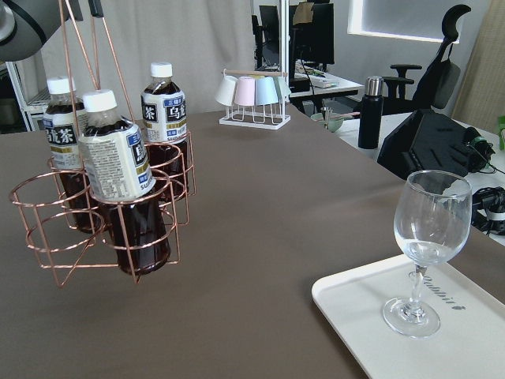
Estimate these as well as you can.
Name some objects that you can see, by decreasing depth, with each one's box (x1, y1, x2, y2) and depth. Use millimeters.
- black office chair: [383, 5, 471, 114]; 2563 mm
- black computer monitor: [290, 3, 335, 65]; 2181 mm
- white cup rack: [216, 69, 290, 129]; 1330 mm
- black thermos bottle: [358, 76, 383, 149]; 1231 mm
- dark plastic bottle: [141, 62, 188, 197]; 463 mm
- white tray: [312, 255, 505, 379]; 440 mm
- dark plastic bottle: [43, 77, 92, 233]; 429 mm
- clear wine glass: [383, 171, 472, 338]; 376 mm
- dark plastic bottle: [80, 90, 170, 275]; 337 mm

